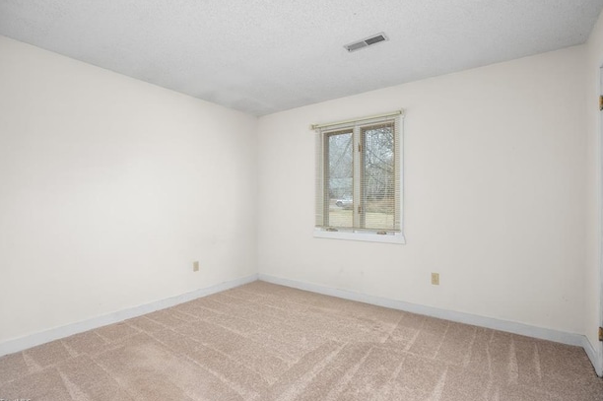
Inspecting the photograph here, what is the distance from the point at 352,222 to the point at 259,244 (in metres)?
1.63

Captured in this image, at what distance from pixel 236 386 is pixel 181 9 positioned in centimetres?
254

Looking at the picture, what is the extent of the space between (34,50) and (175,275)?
2511 millimetres

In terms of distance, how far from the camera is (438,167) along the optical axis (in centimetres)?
314

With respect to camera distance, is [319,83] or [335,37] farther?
[319,83]

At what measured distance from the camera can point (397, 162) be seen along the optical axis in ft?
11.2

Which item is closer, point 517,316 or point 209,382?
point 209,382

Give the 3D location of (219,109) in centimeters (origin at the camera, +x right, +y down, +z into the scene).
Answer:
(-113, -125, 412)

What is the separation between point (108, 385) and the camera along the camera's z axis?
198cm

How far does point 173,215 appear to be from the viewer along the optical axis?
3596 millimetres

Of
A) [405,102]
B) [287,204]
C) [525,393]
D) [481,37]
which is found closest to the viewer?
[525,393]

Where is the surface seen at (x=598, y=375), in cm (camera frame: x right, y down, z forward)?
(204, 120, 204)

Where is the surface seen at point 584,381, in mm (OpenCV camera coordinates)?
(1887, 1206, 1980)

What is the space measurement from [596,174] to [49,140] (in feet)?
14.4

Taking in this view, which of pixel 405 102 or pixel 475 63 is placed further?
pixel 405 102

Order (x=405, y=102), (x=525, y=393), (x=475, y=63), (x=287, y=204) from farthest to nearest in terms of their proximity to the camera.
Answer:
1. (x=287, y=204)
2. (x=405, y=102)
3. (x=475, y=63)
4. (x=525, y=393)

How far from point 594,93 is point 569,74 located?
0.40 meters

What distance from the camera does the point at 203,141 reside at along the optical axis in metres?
3.92

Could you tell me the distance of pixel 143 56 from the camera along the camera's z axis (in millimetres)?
2732

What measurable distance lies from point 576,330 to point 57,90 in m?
4.91

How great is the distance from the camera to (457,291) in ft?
9.90

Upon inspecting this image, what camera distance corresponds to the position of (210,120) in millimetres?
4017

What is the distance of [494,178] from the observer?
2.83 m
